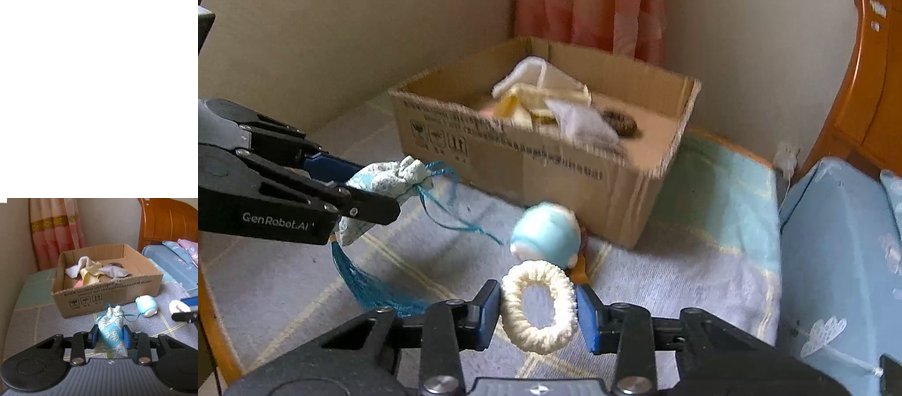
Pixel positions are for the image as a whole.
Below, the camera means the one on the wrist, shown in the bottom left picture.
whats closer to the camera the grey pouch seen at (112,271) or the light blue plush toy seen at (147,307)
light blue plush toy

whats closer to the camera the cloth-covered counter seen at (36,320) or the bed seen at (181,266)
cloth-covered counter

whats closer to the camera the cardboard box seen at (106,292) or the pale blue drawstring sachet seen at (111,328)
pale blue drawstring sachet

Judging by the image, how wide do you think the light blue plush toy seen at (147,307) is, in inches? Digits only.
1.8

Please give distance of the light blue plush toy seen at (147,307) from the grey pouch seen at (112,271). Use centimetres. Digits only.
14.0

